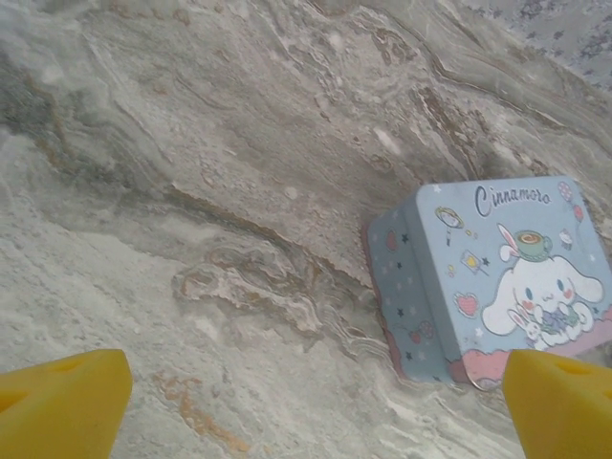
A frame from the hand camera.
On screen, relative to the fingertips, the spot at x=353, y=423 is lower.
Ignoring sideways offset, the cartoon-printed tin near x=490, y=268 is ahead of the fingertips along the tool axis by 14 centimeters.
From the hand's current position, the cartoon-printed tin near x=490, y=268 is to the right.
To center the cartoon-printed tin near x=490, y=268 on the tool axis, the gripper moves 11 centimeters right and 5 centimeters down.
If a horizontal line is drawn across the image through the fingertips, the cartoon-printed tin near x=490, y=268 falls above it.
